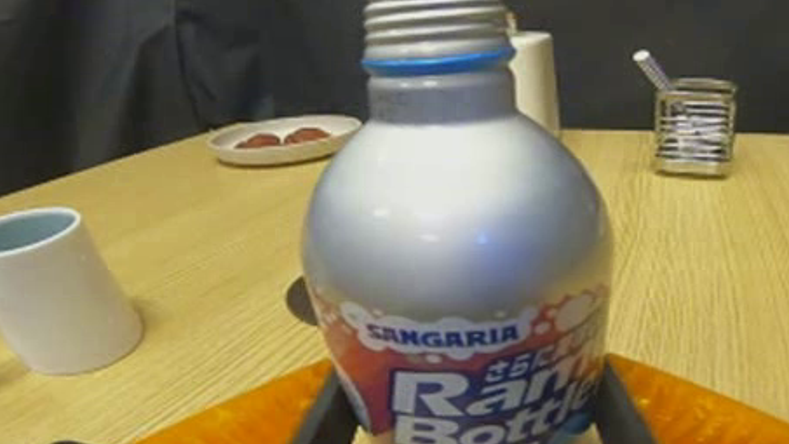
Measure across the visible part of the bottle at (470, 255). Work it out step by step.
Real size ≈ 5.9 cm
Edge pixels: (303, 255), (610, 255)
Apparent size = 610 − 303 = 307 px
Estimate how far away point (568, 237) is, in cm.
10.1
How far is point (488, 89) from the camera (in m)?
0.102
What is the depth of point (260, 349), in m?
0.256
